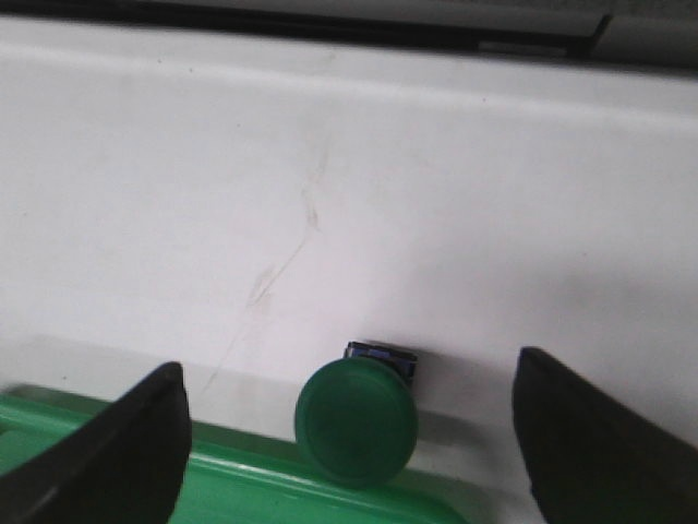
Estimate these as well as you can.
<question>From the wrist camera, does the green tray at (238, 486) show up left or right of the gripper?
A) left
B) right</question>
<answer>A</answer>
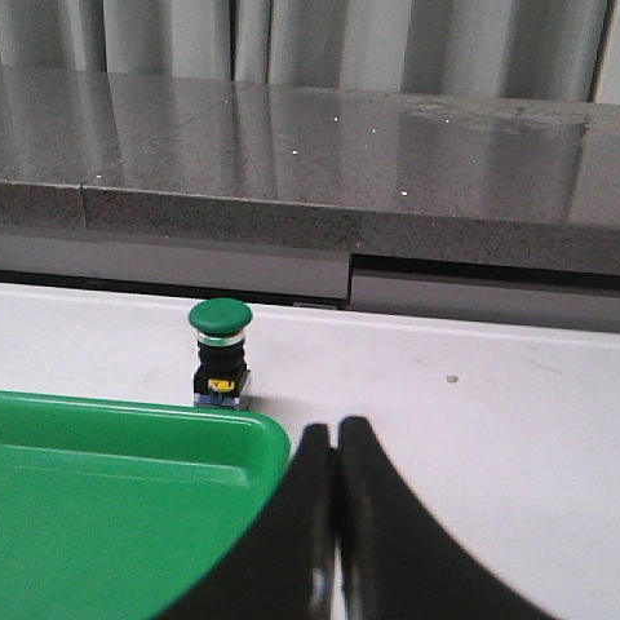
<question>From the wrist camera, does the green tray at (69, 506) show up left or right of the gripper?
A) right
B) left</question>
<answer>B</answer>
